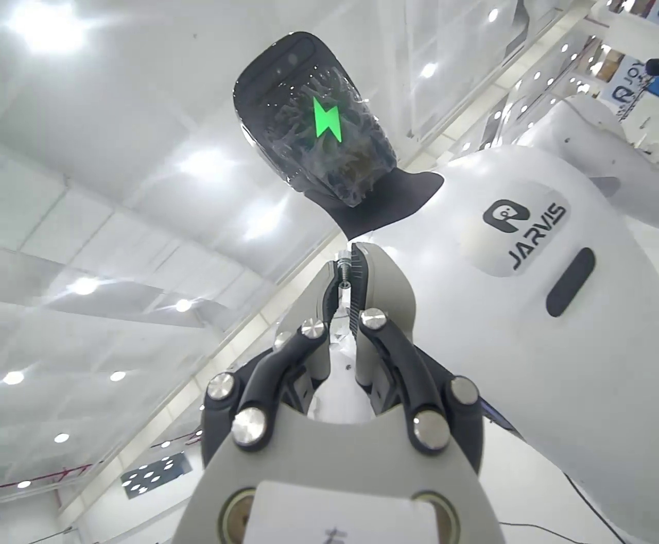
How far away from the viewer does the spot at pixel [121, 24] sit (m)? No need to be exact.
2.1
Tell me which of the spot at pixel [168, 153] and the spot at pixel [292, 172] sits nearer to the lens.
spot at pixel [292, 172]
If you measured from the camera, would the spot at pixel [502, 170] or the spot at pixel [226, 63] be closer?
spot at pixel [502, 170]
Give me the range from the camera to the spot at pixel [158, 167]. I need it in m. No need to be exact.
3.0
